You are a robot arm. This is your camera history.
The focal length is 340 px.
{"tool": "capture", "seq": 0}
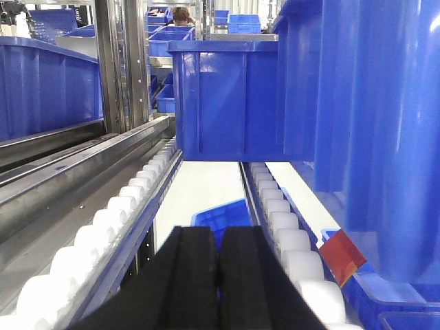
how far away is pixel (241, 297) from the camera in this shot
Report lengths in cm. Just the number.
7.7
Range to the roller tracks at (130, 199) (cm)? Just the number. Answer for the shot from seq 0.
38.1
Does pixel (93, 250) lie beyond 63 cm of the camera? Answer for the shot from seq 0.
no
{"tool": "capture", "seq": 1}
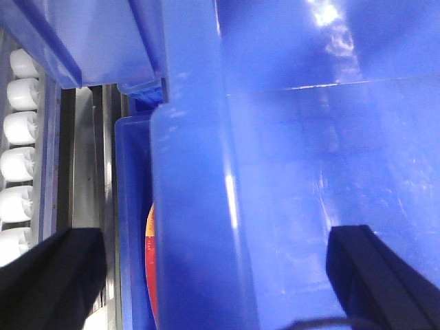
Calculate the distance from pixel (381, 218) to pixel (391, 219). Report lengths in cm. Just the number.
0.7
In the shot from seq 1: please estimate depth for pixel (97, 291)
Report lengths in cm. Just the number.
10.8
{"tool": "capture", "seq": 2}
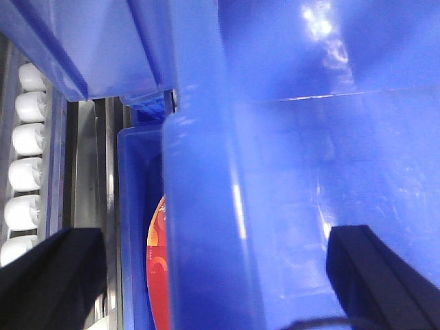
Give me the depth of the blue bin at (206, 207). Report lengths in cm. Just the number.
9.0
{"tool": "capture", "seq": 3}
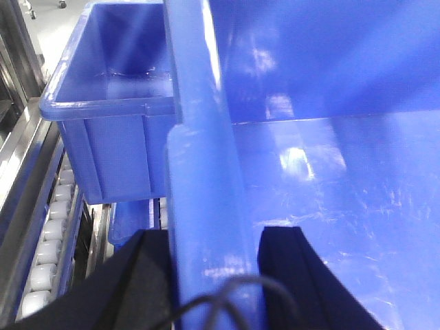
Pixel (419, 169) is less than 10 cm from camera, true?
no
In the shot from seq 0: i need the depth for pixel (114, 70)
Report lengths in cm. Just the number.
83.0
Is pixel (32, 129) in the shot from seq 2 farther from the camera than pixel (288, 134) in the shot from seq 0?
no
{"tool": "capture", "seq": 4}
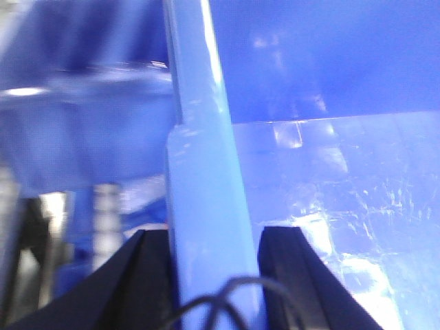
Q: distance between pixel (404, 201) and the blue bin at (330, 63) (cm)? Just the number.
14.1
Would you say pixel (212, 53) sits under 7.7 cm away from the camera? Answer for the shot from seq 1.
no
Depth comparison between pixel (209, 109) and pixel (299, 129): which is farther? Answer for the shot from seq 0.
pixel (209, 109)
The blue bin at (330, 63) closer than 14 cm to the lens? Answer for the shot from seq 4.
no
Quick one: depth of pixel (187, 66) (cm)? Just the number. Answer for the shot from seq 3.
14.1
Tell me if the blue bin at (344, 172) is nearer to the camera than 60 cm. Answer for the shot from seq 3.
yes
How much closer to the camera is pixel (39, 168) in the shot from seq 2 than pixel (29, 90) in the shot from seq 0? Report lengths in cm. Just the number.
28.4
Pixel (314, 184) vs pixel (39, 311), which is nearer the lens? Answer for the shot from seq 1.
pixel (39, 311)
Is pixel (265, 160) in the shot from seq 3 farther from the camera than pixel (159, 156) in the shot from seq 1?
yes
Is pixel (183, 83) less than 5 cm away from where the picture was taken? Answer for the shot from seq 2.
no
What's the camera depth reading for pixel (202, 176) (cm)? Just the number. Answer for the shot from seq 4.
10.6
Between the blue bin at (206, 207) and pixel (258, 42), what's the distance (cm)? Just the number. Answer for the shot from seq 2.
17.3
